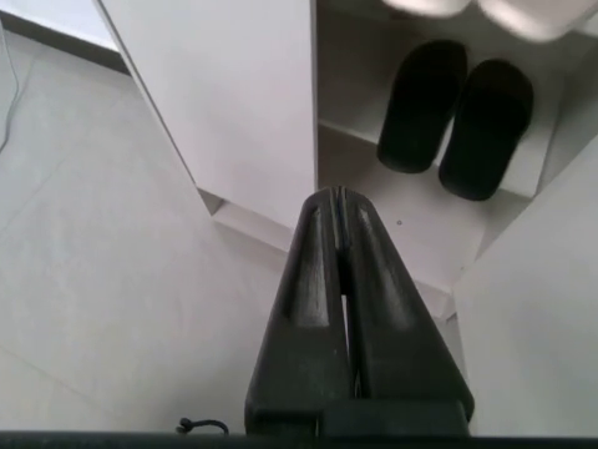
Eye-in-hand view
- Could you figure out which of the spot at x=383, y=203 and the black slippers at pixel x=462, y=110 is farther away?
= spot at x=383, y=203
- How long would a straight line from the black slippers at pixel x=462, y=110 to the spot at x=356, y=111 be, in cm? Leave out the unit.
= 15.3
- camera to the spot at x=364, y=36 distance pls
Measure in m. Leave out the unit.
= 0.645
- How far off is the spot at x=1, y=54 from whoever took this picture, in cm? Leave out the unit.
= 127.0
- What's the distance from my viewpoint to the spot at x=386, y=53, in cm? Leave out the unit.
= 62.8
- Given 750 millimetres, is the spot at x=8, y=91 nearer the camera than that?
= no
